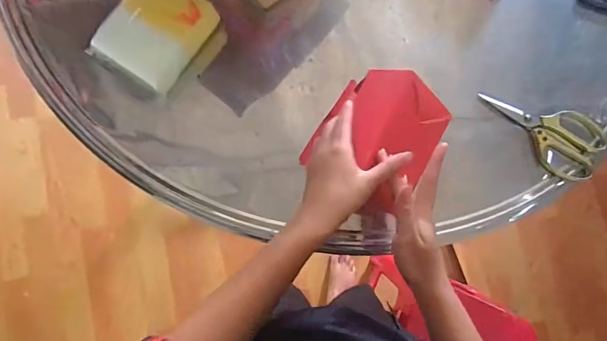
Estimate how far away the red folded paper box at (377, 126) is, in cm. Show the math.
Edge pixels: (437, 97), (365, 205)
True size ~ 15.2 cm
Apparent size = sqrt((437 - 365)**2 + (205 - 97)**2) = 130 px
Focal length ~ 380 px
Distance = focal length * true size / apparent size = 380 * 15.2 / 130 = 44.4 cm
